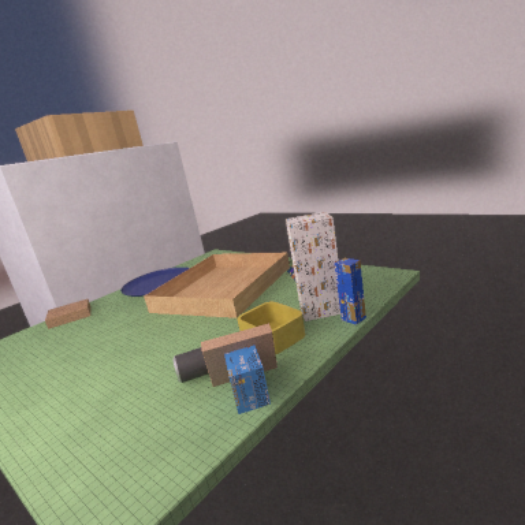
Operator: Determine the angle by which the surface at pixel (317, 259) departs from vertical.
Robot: approximately 0°
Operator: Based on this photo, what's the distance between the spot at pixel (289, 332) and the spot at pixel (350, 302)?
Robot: approximately 149 mm
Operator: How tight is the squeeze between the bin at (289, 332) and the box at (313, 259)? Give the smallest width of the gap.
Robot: approximately 34 mm
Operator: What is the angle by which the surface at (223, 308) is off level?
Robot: approximately 90°
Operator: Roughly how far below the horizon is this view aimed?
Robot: approximately 18°
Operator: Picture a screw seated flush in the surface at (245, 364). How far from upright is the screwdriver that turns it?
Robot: approximately 1°
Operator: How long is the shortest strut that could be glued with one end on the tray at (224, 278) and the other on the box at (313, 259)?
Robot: approximately 150 mm
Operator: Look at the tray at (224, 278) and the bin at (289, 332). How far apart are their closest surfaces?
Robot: approximately 93 mm
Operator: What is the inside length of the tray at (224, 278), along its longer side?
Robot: approximately 342 mm
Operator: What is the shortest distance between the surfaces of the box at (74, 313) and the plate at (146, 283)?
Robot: approximately 95 mm
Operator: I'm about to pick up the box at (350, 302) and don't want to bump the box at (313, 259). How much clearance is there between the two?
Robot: approximately 15 mm
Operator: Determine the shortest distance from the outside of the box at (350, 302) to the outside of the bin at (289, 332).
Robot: approximately 91 mm
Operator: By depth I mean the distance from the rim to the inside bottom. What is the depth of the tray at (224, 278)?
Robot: approximately 51 mm
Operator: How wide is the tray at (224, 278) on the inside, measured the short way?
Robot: approximately 288 mm
